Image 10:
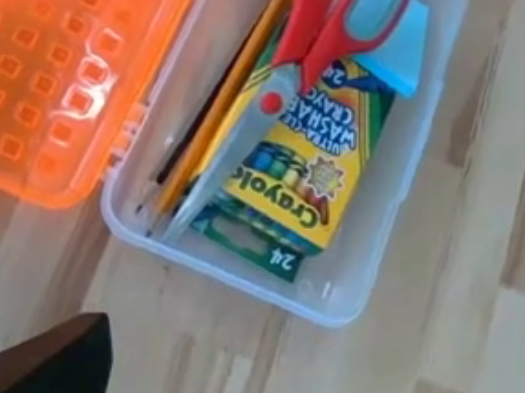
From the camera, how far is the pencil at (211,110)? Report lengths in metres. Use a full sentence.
The pencil at (211,110) has a depth from the camera of 0.303 m.
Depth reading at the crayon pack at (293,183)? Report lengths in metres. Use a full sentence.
The camera depth at the crayon pack at (293,183) is 0.287 m.
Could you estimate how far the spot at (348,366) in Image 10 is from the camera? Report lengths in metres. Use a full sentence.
The distance between the lens and the spot at (348,366) in Image 10 is 0.311 m.
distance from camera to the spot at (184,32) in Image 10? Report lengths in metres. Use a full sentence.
The camera depth at the spot at (184,32) in Image 10 is 0.293 m.
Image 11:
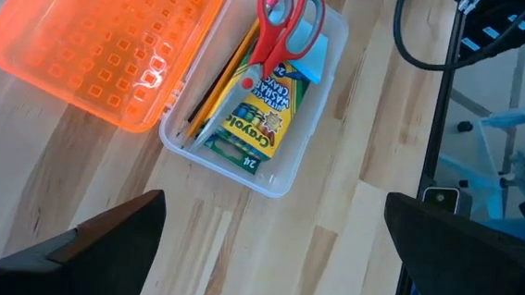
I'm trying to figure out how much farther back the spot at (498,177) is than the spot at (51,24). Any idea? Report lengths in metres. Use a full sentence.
The additional distance from the camera to the spot at (498,177), beyond the spot at (51,24), is 1.284 m.
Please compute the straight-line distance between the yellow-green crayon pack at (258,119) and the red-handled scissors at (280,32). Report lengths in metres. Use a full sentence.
The actual distance between the yellow-green crayon pack at (258,119) and the red-handled scissors at (280,32) is close to 0.089 m.
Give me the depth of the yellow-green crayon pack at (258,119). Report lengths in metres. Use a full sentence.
The distance between the lens and the yellow-green crayon pack at (258,119) is 0.288 m.
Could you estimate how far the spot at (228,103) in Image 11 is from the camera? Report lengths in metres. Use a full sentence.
The camera sees the spot at (228,103) in Image 11 at a depth of 0.276 m.
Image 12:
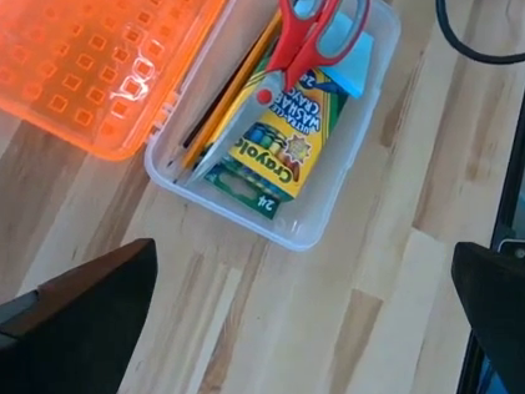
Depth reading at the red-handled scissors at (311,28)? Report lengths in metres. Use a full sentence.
The red-handled scissors at (311,28) have a depth from the camera of 0.289 m.
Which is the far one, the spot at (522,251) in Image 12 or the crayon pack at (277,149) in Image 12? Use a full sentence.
Between the crayon pack at (277,149) in Image 12 and the spot at (522,251) in Image 12, the one that lies farther from the camera is the spot at (522,251) in Image 12.
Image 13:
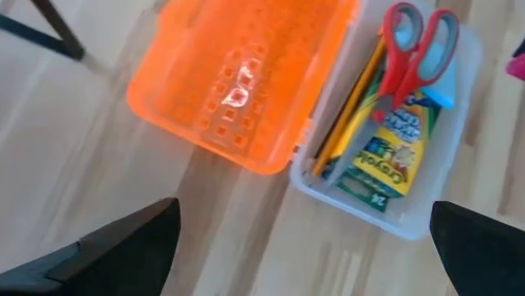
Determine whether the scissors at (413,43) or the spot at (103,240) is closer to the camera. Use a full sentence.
Comparing the scissors at (413,43) with the spot at (103,240), the nearer to the camera is the spot at (103,240).
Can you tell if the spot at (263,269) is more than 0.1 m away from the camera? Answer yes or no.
yes
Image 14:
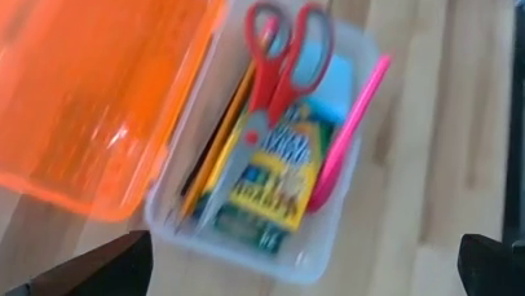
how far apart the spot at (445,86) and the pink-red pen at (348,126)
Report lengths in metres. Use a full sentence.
A straight line from the spot at (445,86) to the pink-red pen at (348,126) would be 0.163 m long.
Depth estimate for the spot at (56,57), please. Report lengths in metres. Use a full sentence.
Along the camera's viewing axis, the spot at (56,57) is 0.317 m out.
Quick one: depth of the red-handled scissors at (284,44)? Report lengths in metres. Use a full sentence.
The range from the camera to the red-handled scissors at (284,44) is 0.322 m.
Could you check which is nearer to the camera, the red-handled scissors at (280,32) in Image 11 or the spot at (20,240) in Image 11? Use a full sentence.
For the red-handled scissors at (280,32) in Image 11 versus the spot at (20,240) in Image 11, closer to the camera is the spot at (20,240) in Image 11.
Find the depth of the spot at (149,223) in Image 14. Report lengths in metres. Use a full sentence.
Relative to the camera, the spot at (149,223) in Image 14 sits at a depth of 0.272 m.
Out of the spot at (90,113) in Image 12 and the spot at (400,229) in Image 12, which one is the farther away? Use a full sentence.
Between the spot at (90,113) in Image 12 and the spot at (400,229) in Image 12, the greater distance from the camera belongs to the spot at (400,229) in Image 12.
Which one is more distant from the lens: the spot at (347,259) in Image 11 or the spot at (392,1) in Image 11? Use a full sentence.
Of the spot at (347,259) in Image 11 and the spot at (392,1) in Image 11, the camera is farther from the spot at (392,1) in Image 11.
